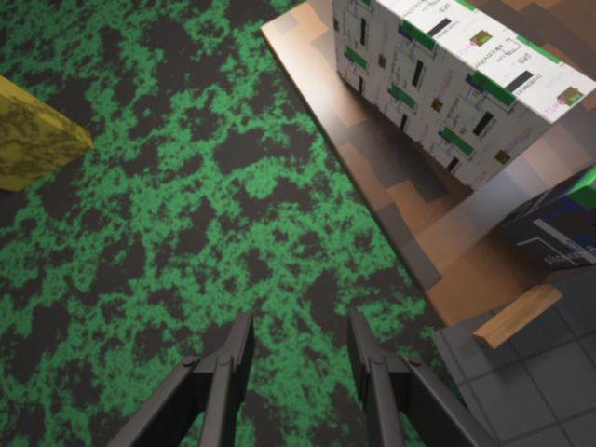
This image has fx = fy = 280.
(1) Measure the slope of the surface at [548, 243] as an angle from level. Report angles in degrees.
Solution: 90
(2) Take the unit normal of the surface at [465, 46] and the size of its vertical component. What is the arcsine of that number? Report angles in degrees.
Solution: 90
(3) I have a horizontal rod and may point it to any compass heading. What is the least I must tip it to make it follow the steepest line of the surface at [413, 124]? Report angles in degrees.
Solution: 90
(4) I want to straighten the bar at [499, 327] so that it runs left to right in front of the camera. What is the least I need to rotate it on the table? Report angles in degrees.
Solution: 36
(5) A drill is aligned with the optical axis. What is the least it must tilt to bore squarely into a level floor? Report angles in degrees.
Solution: 19
